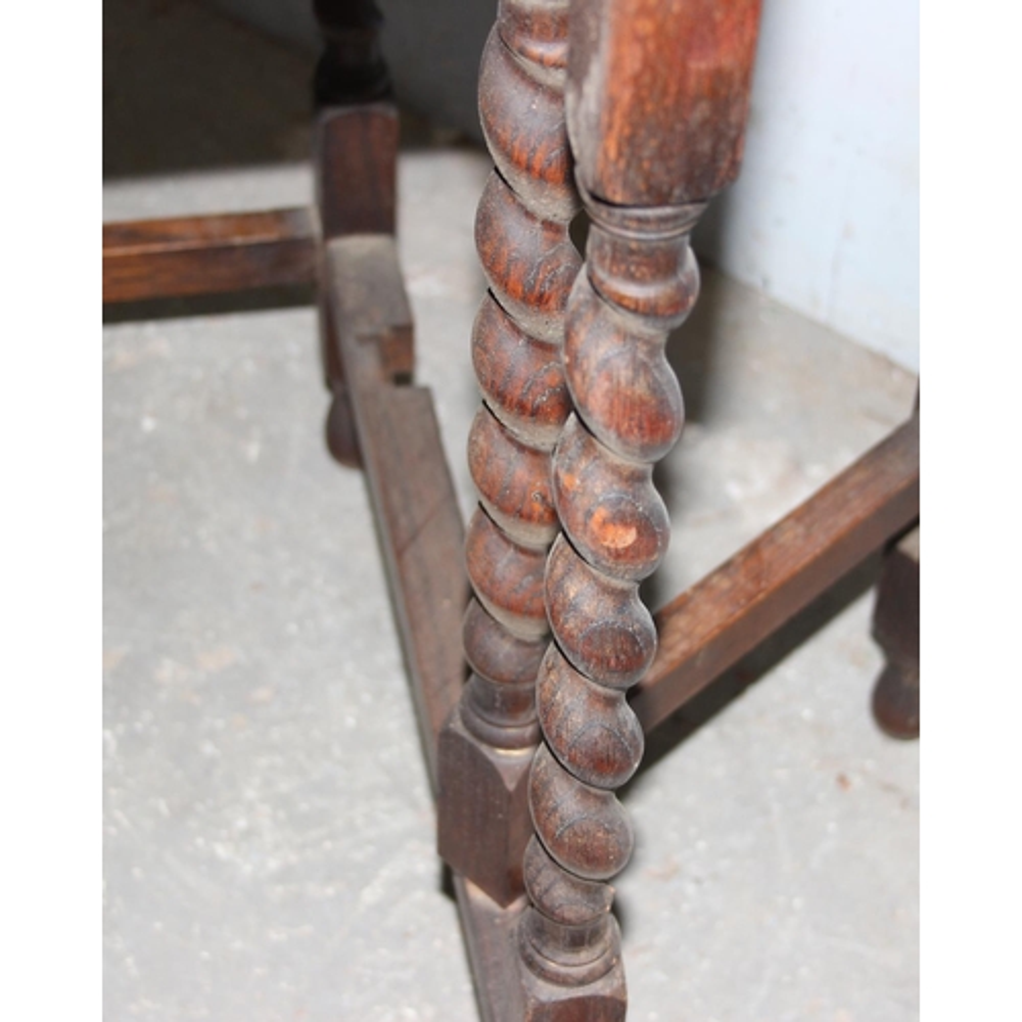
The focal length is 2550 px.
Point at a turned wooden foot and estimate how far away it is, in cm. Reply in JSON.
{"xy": [900, 640], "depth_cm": 155.2}
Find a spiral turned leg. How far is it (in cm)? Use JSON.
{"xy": [606, 583], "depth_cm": 107.7}
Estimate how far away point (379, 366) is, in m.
1.608
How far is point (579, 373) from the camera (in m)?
1.029
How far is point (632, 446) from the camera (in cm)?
103.4
